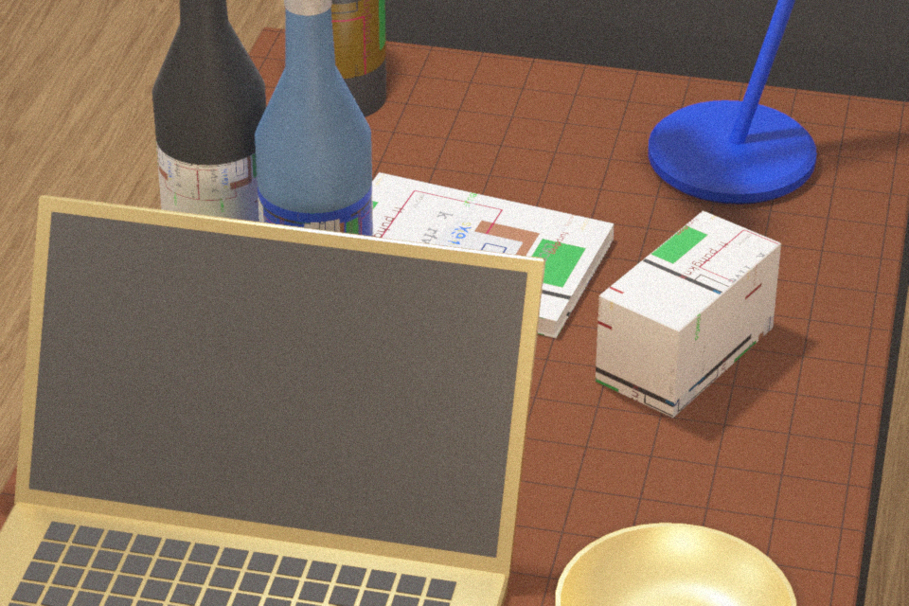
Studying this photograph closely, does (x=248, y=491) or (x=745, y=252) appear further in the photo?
(x=745, y=252)

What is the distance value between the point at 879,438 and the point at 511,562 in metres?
1.002

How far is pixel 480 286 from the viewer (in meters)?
1.509

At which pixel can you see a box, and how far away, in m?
(686, 312), 1.641 m

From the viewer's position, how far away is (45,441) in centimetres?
157.3

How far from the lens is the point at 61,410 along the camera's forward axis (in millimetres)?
1569

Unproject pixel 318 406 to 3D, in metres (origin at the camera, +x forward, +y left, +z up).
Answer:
(1.537, 0.085, -0.065)

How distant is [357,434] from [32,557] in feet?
0.713

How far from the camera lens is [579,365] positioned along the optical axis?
171.7cm

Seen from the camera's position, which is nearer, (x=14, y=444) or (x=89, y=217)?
(x=89, y=217)

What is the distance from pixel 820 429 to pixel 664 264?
154 mm

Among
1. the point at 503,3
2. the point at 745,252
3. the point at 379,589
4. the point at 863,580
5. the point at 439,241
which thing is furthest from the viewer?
the point at 863,580

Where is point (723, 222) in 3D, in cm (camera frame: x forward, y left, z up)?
(172.7, -18.9, 5.7)

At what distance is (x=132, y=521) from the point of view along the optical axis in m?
1.568

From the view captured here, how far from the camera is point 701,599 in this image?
1.523 metres

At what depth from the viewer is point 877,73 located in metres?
2.216

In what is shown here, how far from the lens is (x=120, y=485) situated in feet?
5.143

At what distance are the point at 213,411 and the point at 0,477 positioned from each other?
136.4 centimetres
